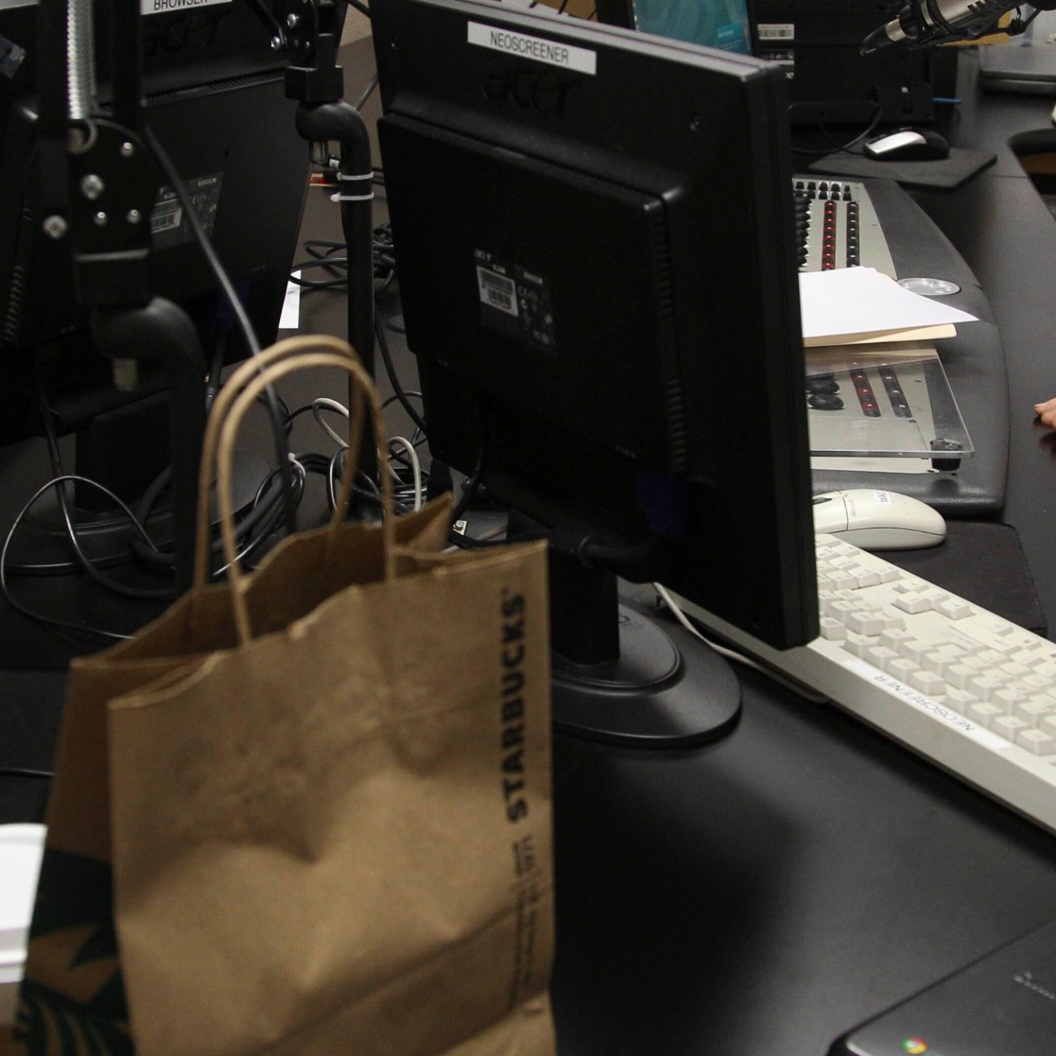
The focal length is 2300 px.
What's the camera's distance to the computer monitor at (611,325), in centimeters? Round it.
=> 110 cm
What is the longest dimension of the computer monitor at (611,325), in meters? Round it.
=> 0.36 m
